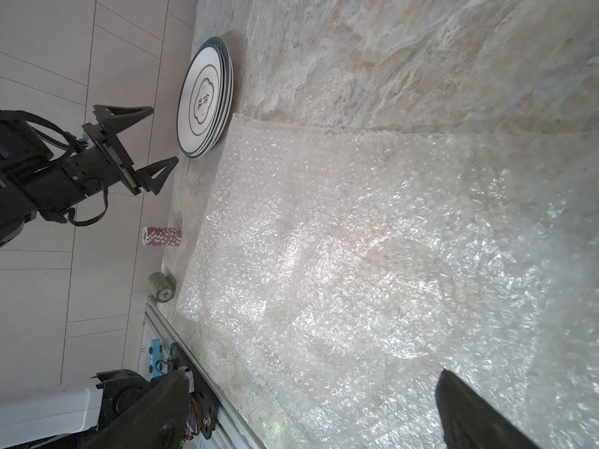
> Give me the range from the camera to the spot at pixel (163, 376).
Looks like 19.8 in.
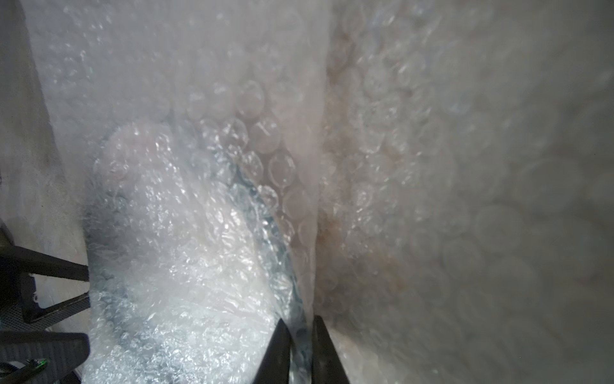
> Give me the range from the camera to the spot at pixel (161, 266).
Looks like 5.0 in.
